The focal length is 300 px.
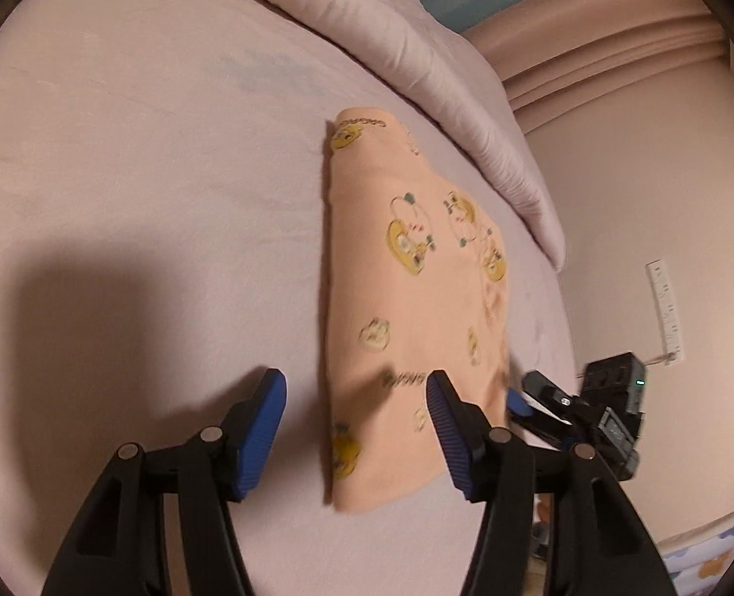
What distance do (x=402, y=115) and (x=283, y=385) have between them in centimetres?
25.8

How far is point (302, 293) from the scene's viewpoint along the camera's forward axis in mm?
112

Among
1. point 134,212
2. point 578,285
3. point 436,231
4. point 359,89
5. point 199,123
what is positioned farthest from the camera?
point 578,285

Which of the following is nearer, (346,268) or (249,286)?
(249,286)

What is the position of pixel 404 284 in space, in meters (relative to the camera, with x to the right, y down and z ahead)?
(0.015, -0.005, 0.122)

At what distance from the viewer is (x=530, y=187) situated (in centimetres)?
43.0

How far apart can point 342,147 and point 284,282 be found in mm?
77

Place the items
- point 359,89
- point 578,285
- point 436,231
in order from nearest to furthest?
1. point 436,231
2. point 359,89
3. point 578,285

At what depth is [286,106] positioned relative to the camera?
0.13 metres

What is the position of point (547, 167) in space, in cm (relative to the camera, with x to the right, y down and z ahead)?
(80.3, -58.0, 108.2)

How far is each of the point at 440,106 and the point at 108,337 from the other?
13.64 inches

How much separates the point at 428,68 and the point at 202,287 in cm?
30.0

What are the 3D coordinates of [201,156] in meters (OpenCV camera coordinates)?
(-0.060, -0.052, 0.090)

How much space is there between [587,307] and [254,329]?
1.24 m

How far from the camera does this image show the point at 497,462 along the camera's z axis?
64mm

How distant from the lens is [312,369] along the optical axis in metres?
0.11

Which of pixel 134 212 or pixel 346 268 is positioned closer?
pixel 134 212

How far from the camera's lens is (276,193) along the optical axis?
4.43 inches

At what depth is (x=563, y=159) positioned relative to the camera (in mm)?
1028

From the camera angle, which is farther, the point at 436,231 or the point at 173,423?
the point at 436,231

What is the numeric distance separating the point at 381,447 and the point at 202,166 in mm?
122

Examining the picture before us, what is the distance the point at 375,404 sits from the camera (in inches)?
4.10

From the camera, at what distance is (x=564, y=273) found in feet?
3.37
